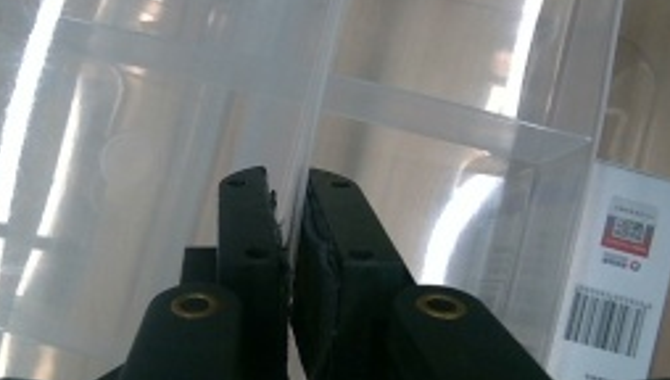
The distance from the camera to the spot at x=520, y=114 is 12.1 inches.
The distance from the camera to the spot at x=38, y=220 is 9.8 inches.
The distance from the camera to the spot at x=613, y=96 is 12.3 inches.
